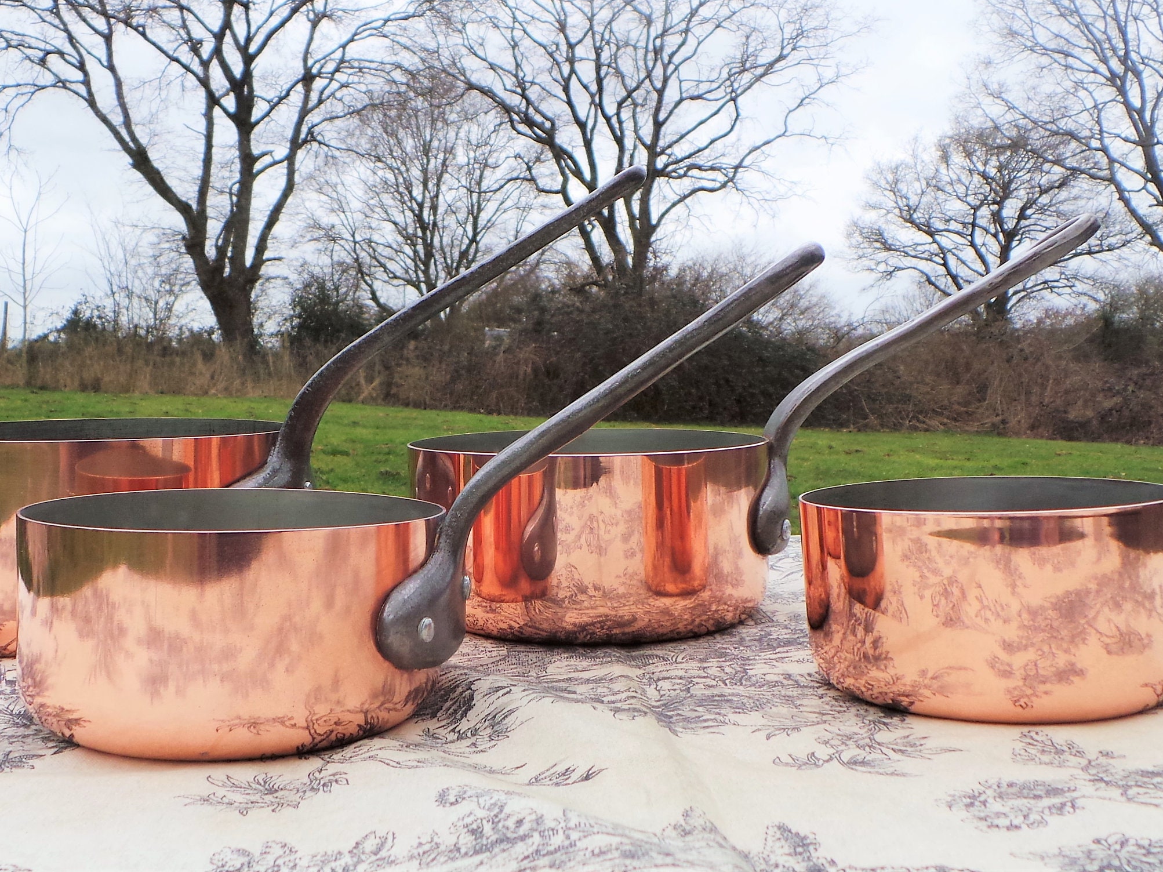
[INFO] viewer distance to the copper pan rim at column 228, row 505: 47.0 centimeters.
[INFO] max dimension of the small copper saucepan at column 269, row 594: 26.0 centimeters.
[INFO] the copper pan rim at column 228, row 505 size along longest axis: 15.1 centimeters.
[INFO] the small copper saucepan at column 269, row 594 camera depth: 36.7 centimeters.
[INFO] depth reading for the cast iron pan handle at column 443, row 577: 39.9 centimeters.
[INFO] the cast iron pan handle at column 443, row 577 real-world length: 18.2 centimeters.
